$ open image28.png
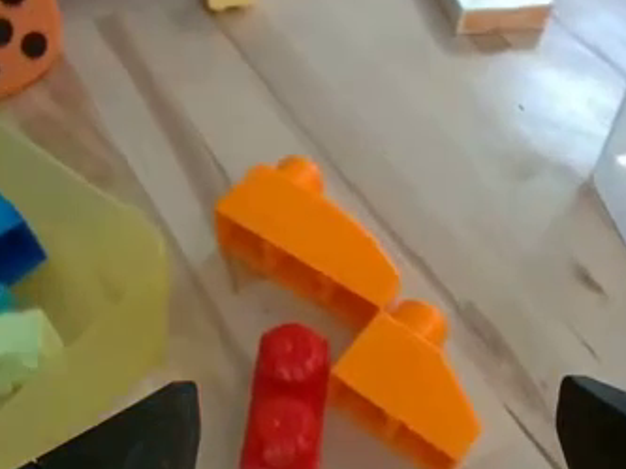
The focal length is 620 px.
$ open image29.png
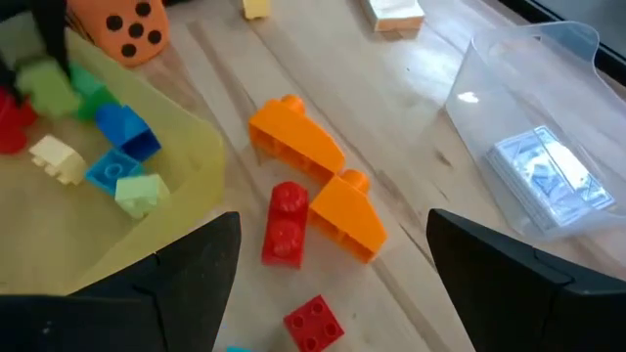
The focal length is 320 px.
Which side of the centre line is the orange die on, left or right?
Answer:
left
